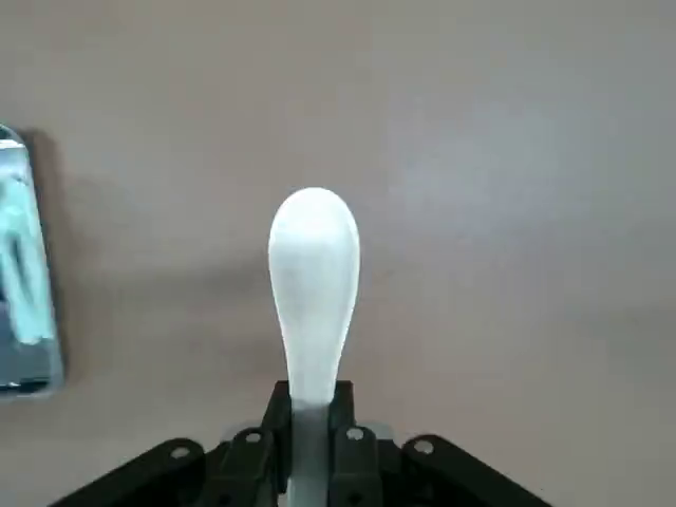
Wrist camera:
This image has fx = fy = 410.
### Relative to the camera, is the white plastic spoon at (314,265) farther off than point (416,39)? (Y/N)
N

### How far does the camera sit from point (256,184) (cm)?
39.0 cm

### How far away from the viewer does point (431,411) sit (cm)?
38.8 cm

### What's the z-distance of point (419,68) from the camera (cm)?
37.0 cm

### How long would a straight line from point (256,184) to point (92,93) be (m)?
0.188 m

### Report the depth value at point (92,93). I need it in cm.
39.9 cm

